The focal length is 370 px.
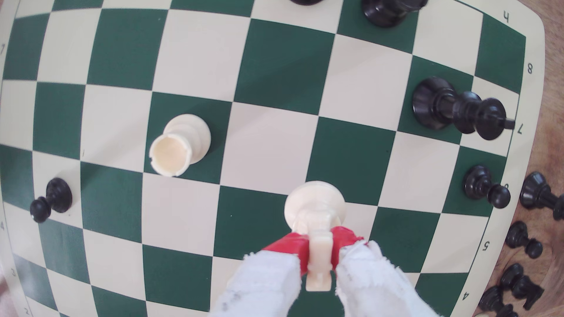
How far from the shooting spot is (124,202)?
0.514 ft

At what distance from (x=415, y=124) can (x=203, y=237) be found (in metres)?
0.113

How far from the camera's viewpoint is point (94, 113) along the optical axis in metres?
0.144

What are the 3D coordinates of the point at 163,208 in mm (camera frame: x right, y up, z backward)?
(-62, -20, -160)

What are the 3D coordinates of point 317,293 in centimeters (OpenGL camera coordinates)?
(1.1, -6.7, -18.0)

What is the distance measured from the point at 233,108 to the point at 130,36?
0.198ft

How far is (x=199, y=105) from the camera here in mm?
149

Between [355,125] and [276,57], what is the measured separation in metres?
0.046

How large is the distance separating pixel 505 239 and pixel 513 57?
0.366 feet

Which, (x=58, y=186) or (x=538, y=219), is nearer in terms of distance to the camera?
(x=58, y=186)

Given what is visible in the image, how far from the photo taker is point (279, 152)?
0.519 ft

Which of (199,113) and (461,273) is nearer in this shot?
(199,113)

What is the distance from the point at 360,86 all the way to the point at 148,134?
3.79 inches

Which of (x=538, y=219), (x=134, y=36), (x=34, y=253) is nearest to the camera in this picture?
(x=134, y=36)

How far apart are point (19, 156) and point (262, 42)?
0.150 metres

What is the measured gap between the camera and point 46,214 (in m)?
0.129

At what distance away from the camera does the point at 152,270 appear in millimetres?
167

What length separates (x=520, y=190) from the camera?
179mm

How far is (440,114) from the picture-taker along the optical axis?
14.5 cm

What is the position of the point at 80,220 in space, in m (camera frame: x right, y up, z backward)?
(-0.113, -0.029, -0.157)

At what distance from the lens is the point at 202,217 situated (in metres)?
0.163

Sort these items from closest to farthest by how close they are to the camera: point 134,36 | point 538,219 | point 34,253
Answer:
point 134,36, point 34,253, point 538,219

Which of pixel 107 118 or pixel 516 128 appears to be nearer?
pixel 107 118
